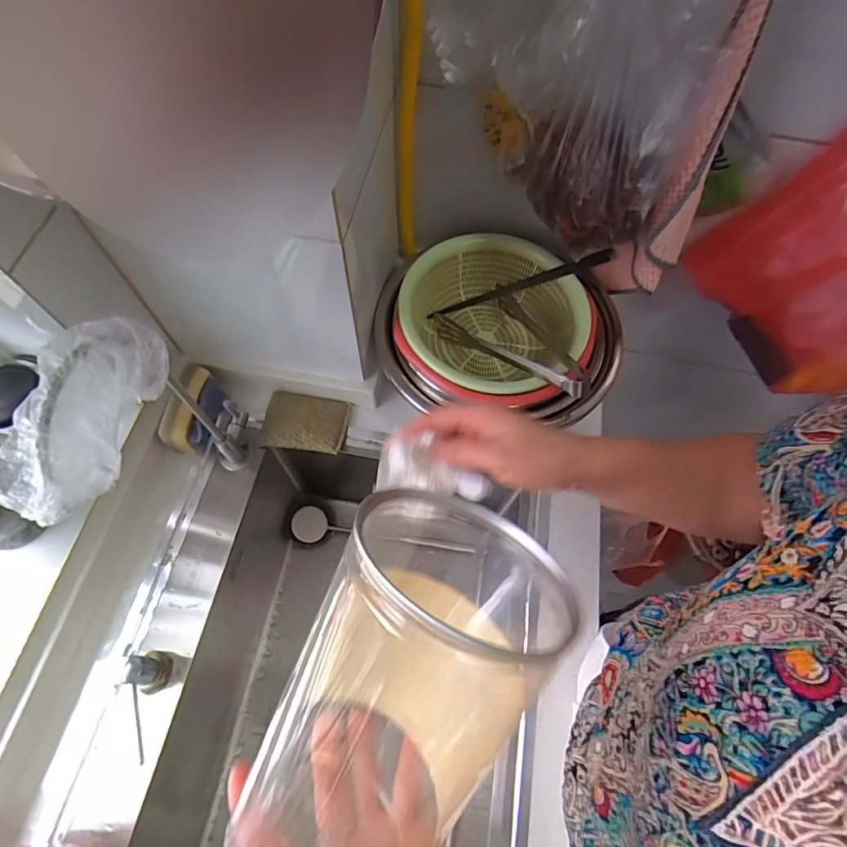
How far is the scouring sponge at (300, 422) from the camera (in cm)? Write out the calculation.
Edges: (264, 417), (348, 430)
Actual size ≈ 11.5 cm
Apparent size = √((348 − 264)² + (430 − 417)²) = 85 px
Focal length ≈ 480 px
Distance from the camera = focal length × actual size / apparent size = 480 × 11.5 / 85 = 64.9 cm
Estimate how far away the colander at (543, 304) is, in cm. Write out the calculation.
Edges: (396, 316), (596, 316)
Actual size ≈ 26.5 cm
Apparent size = 596 − 396 = 200 px
Distance from the camera = focal length × actual size / apparent size = 480 × 26.5 / 200 = 63.6 cm
